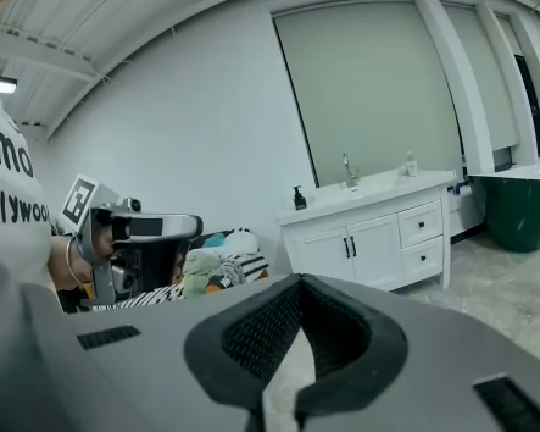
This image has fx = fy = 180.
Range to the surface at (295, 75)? 1294 mm.
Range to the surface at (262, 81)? 1213 mm.
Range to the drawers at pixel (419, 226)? 828 mm.
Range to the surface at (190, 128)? 1444 mm.
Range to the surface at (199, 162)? 1500 mm.
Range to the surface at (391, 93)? 1150 mm.
